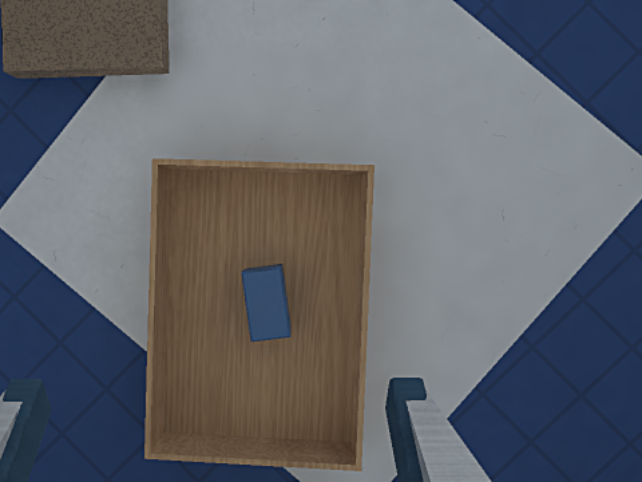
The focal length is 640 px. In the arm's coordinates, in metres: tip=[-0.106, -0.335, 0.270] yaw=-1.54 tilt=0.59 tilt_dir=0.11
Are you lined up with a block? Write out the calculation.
Block: at (266, 303)
Spot straight below the gripper: (281, 261)
Error right in the picture ≈ -0.009 m
Error up in the picture ≈ -0.025 m
Picture right, in the arm's axes = (cos(yaw), sin(yaw)) = (cos(-1.54), sin(-1.54)) = (0.031, -1.000)
Picture up, in the arm's axes = (-sin(yaw), cos(yaw)) = (1.000, 0.031)
Move = error right × picture right + error up × picture up = -0.009 × (0.031, -1.000) + (-0.025) × (1.000, 0.031) = (-0.025, 0.008) m
New position = tip + move = (-0.106, -0.335) + (-0.025, 0.008) = (-0.131, -0.327) m
Length of the move = √((-0.025)² + 0.008²) = 0.026 m
Lined up (within 0.02 m)? 0.026 ≥ 0.02, so no
